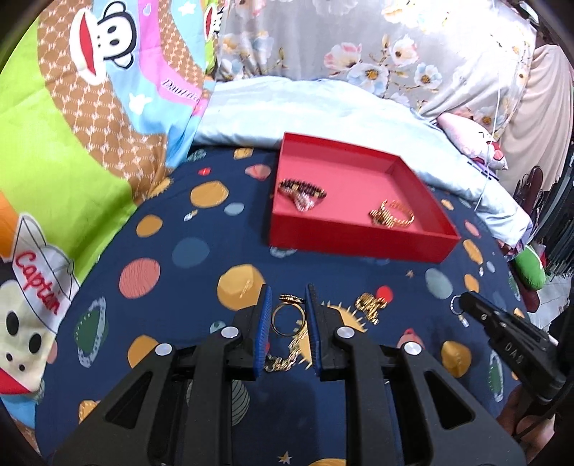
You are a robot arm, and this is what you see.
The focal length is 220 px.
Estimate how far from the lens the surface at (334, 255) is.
0.239 m
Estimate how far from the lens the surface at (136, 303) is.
0.163 m
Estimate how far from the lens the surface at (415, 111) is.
0.951 m
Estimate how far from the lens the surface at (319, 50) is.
0.802 m
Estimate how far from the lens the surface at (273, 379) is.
0.142 m
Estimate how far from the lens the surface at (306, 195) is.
0.280 m
